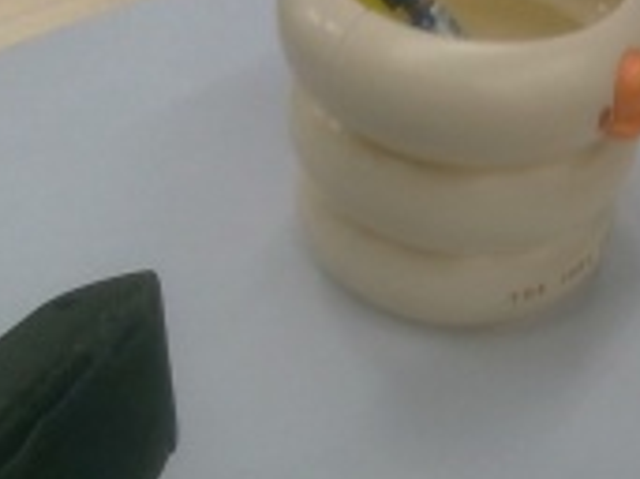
Guess how far point x=177, y=181 is from the lens.
296mm
Please report the distance between the lens and point x=552, y=308.
251mm
Straight-line distance, point x=177, y=20 to point x=177, y=181?
97mm
Camera distance of point x=177, y=20?
360mm
Please tell me the depth of point x=495, y=443 as seen from the camera.
222mm
